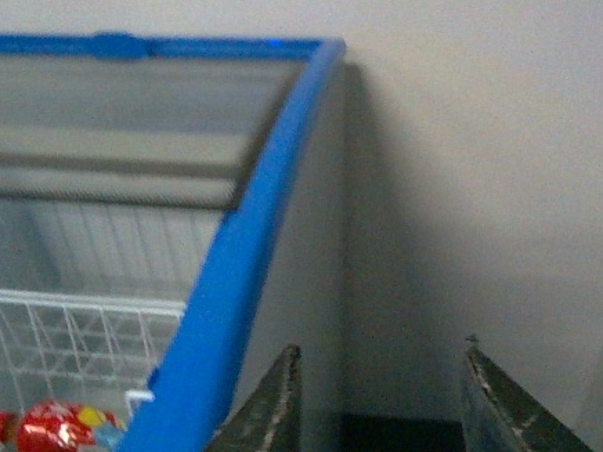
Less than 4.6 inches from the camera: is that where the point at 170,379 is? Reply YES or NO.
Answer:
NO
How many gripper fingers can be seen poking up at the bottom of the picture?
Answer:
Two
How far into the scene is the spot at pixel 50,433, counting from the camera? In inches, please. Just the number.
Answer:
21.6
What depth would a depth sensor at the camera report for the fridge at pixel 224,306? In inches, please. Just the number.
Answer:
11.6
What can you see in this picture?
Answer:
There's a blue-rimmed chest with a glass top, a white wire basket, some colourful red packaging, a pale wall and dark gripper fingers.
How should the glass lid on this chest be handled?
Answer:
Slide or lift it gently by its frame, without knocking or pressing hard on the glass.
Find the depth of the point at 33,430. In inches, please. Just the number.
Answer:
21.8
